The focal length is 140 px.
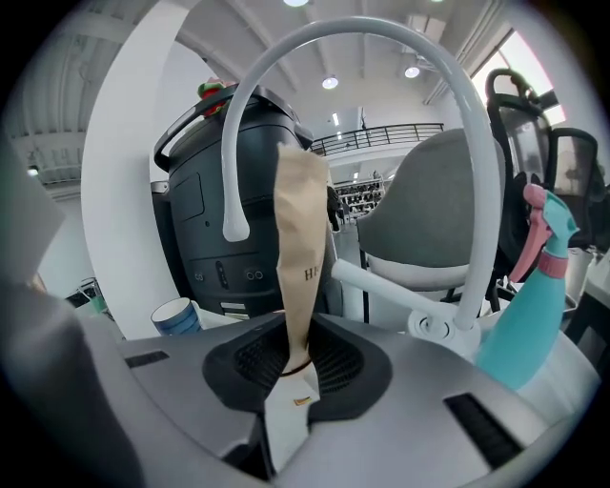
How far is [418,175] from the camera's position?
0.698 feet

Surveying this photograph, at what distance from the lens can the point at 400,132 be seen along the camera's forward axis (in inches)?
156.40

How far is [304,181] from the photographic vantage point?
69mm

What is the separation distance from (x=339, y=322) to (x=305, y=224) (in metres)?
0.069

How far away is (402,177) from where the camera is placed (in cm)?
23.6

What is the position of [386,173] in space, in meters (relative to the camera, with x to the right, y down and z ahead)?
(3.499, -2.848, 5.355)

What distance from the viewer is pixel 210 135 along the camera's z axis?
30.6cm

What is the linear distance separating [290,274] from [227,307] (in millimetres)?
455

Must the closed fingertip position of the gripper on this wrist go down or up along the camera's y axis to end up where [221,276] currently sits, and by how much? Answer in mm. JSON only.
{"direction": "down", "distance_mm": 56}

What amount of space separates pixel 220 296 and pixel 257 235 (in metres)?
0.257

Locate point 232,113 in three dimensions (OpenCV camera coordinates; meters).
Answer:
(-0.072, -0.126, 0.106)

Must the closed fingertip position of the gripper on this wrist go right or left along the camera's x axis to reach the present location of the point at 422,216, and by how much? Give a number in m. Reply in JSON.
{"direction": "right", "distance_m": 0.247}

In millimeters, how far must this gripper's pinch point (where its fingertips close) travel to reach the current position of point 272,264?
252

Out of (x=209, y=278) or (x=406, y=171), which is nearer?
(x=406, y=171)

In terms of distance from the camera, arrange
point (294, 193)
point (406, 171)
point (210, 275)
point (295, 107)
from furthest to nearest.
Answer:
point (295, 107)
point (210, 275)
point (406, 171)
point (294, 193)

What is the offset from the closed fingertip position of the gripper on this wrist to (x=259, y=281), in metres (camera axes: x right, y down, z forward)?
(-0.111, 0.056, 0.254)

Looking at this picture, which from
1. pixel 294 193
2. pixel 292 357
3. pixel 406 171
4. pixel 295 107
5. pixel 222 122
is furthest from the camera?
pixel 295 107

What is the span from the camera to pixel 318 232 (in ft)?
0.252

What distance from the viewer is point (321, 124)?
16.046ft

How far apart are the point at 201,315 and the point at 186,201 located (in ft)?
1.139

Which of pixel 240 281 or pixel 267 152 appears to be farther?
pixel 240 281

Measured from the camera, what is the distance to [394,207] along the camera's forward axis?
28.2 cm

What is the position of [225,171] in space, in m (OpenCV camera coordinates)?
(-0.082, -0.072, 0.129)

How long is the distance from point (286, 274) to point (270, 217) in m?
0.270

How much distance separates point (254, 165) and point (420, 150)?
0.348m

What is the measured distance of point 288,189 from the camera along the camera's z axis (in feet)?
0.221

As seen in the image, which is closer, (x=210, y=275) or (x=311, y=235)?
(x=311, y=235)
